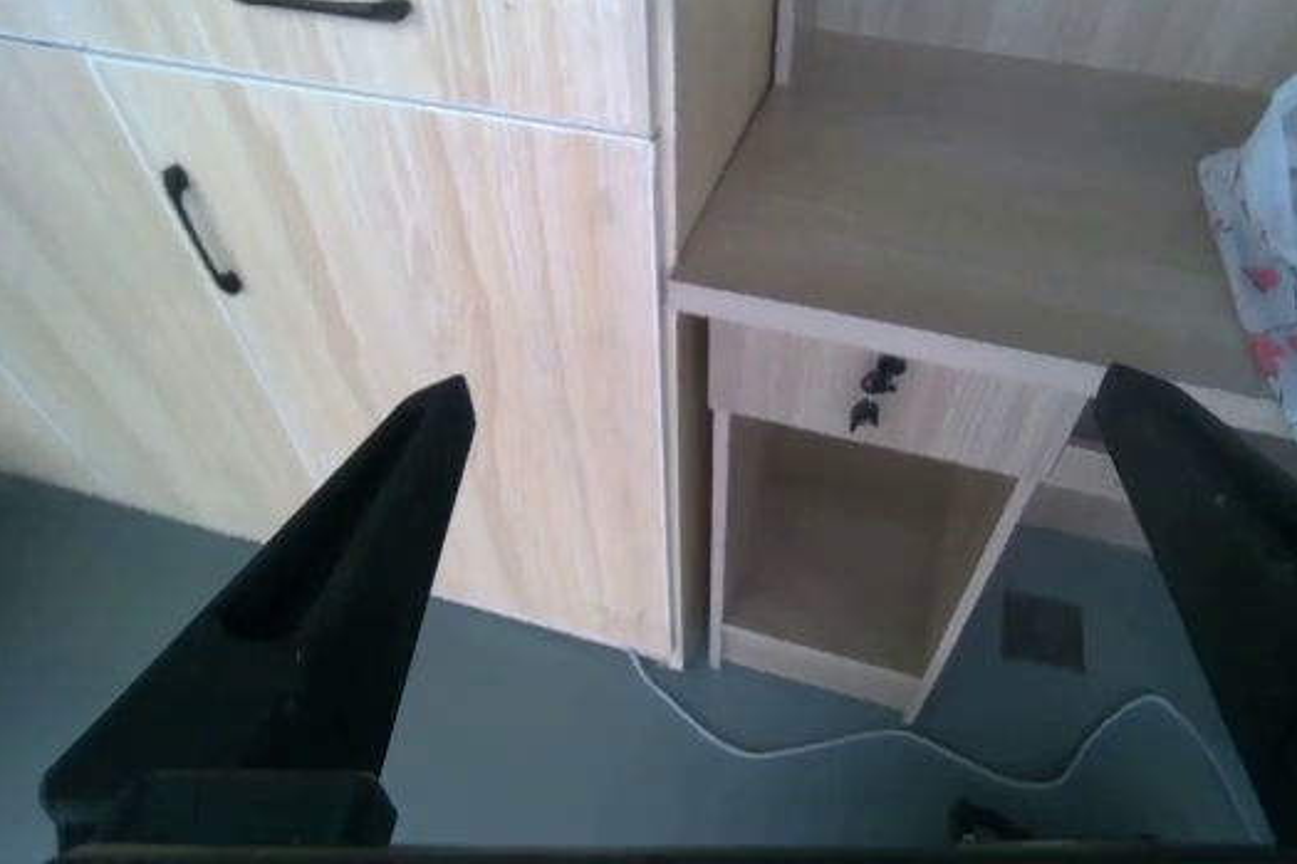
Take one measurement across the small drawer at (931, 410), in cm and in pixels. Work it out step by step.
Physical size ≈ 28.3 cm
Edges: (711, 363), (1064, 439)
Apparent size = √((1064 − 711)² + (439 − 363)²) = 361 px
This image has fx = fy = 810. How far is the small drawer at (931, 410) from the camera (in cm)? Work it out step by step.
Distance from the camera = focal length × physical size ÷ apparent size = 810 × 28.3 ÷ 361 = 63.5 cm
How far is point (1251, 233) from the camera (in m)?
0.572
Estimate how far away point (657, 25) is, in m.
0.470
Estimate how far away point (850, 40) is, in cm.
84.1
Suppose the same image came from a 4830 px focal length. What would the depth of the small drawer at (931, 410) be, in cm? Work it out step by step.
Distance from the camera = focal length × physical size ÷ apparent size = 4830 × 28.3 ÷ 361 = 378.6 cm
